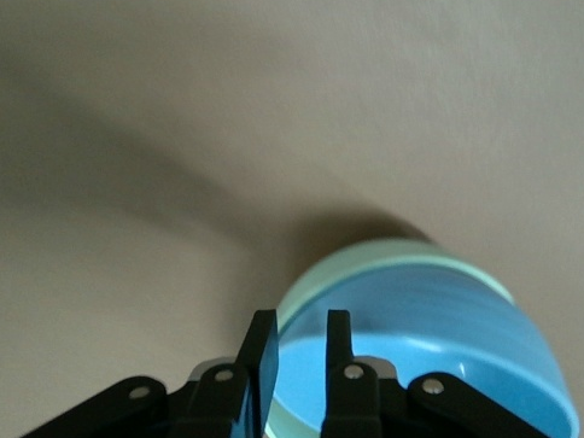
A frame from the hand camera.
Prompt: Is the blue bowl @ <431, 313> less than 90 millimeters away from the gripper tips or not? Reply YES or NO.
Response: YES

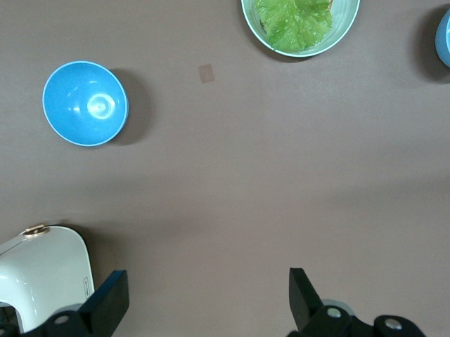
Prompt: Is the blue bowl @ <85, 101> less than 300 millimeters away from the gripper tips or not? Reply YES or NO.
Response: NO

